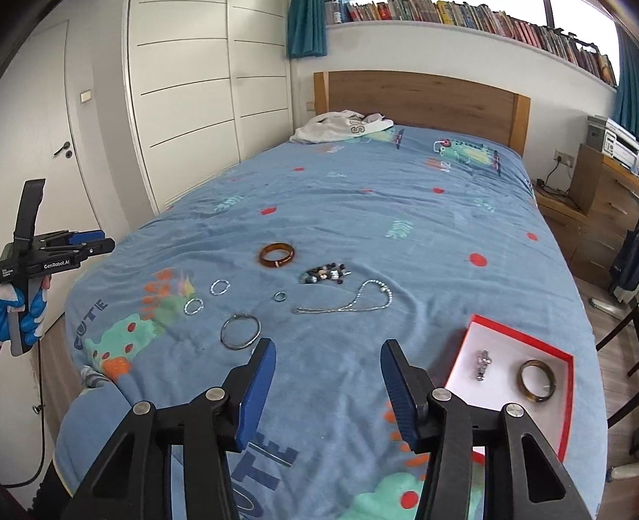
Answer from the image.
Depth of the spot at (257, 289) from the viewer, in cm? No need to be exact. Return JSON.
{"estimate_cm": 46}
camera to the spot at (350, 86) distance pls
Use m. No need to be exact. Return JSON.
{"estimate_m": 1.60}
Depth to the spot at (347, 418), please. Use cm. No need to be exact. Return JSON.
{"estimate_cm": 27}
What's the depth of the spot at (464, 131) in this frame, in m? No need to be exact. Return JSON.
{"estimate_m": 1.37}
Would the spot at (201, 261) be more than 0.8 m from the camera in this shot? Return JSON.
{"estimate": false}
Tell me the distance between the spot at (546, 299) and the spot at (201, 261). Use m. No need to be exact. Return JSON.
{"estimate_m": 0.76}
